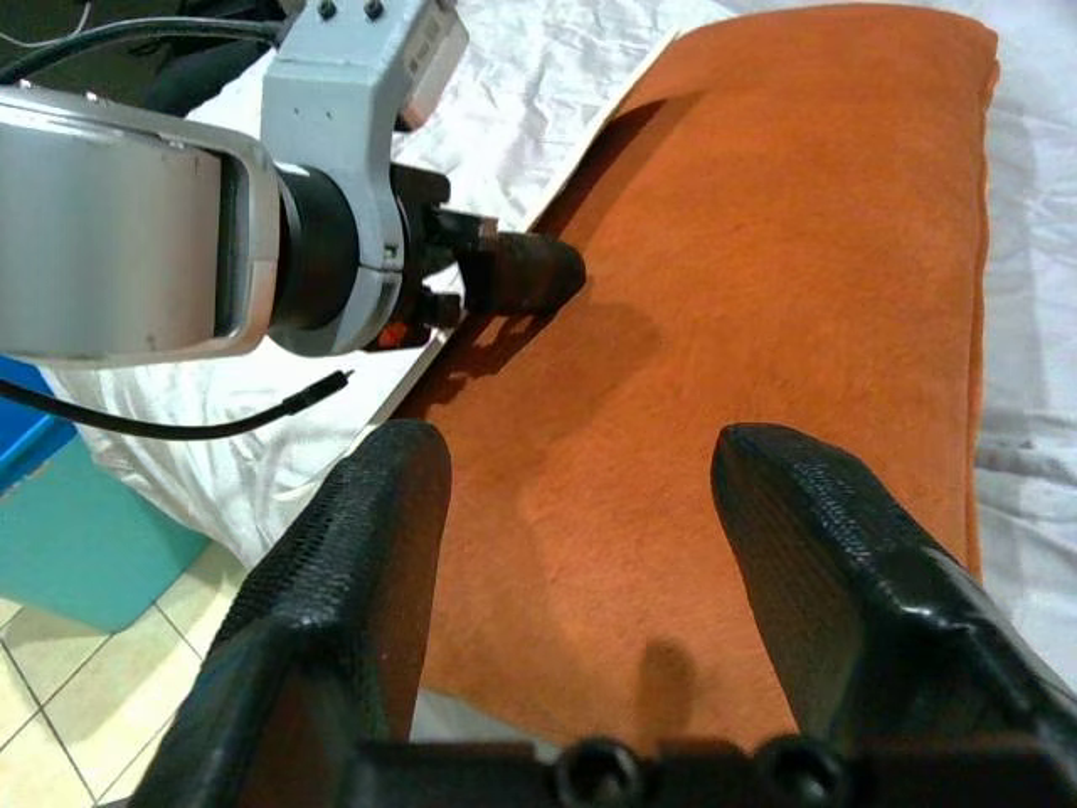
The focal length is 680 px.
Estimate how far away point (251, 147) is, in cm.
15.8
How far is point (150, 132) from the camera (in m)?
0.136
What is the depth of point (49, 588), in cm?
83.8
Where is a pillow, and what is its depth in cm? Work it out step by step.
Location: (776, 217)
Edge pixels: (436, 365), (978, 385)
Size in the image = √((978 - 436)² + (385 - 365)²) = 542 px
Actual size ≈ 20.0 cm
Depth = focal length · actual size / size in the image = 680 · 20.0 / 542 = 25.1 cm
